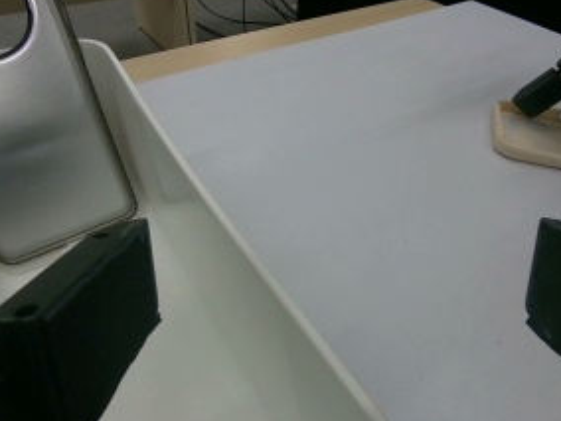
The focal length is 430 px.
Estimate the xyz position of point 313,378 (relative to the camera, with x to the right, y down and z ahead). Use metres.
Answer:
(0.010, 0.050, 0.127)

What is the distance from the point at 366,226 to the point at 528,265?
0.339 feet

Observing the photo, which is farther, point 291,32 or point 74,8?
point 74,8

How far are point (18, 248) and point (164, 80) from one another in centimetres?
22.3

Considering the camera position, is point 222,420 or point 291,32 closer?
point 222,420

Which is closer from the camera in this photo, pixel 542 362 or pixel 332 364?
pixel 332 364

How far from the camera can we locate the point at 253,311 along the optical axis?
0.154m

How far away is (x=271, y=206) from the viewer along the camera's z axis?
11.40 inches

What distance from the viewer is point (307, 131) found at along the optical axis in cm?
35.5

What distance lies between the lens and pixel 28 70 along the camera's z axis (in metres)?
0.227

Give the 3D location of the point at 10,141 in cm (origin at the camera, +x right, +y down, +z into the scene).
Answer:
(-13.9, -3.6, 23.0)

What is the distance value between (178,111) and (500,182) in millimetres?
267

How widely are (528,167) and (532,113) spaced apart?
61mm

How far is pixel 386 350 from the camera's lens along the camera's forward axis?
215mm

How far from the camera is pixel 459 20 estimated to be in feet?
1.816

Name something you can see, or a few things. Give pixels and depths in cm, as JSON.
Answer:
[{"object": "metal stand", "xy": [10, 119], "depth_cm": 22.7}]

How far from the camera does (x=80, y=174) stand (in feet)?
0.824

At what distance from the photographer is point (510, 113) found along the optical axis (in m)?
0.384
